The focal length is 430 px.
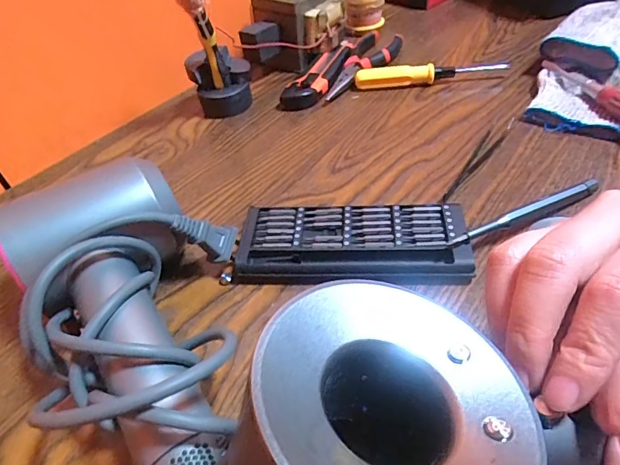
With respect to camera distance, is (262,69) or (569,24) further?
(262,69)

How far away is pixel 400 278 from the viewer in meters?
0.282

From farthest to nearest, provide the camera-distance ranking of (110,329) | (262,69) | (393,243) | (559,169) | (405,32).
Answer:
(405,32) > (262,69) > (559,169) > (393,243) > (110,329)

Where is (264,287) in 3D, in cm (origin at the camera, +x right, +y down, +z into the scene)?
(-3.1, 3.7, 29.2)

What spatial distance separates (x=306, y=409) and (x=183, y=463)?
102 millimetres

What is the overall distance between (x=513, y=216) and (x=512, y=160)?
9.3 centimetres

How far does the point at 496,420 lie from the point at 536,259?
0.057 m

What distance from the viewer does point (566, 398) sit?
0.132 meters

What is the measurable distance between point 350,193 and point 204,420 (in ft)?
0.731

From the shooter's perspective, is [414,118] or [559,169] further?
[414,118]

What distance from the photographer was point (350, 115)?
1.445 ft

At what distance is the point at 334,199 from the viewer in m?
0.351

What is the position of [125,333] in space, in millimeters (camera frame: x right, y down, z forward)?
(-95, 52, 222)

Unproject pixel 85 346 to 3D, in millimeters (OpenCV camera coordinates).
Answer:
(-103, 52, 197)

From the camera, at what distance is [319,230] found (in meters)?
0.311

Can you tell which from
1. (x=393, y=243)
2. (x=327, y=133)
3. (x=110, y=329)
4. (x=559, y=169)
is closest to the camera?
(x=110, y=329)

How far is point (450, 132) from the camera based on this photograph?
402mm

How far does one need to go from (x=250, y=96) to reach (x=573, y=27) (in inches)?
13.49

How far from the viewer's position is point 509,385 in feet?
0.406

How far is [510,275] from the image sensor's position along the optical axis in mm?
155

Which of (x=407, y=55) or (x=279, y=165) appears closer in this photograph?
(x=279, y=165)

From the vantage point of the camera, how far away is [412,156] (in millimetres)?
381

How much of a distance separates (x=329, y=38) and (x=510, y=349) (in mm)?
451
